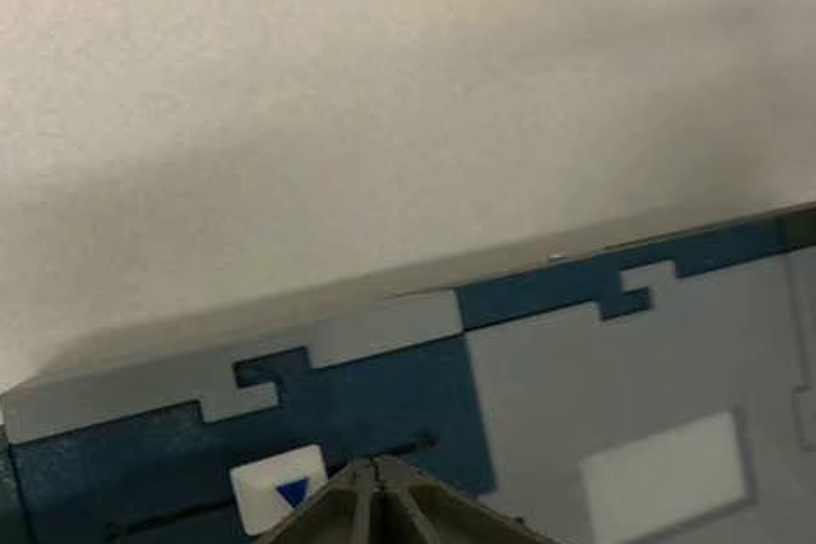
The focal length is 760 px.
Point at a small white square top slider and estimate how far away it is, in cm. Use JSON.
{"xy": [280, 480], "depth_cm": 15.4}
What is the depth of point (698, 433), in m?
0.193
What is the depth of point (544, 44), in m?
0.275
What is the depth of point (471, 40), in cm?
26.7
